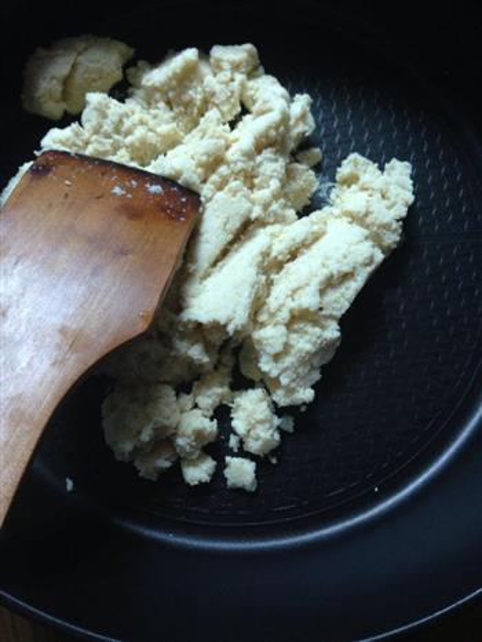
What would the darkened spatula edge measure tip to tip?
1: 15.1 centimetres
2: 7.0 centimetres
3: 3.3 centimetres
2

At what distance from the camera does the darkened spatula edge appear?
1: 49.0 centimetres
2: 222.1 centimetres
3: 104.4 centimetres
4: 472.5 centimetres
1

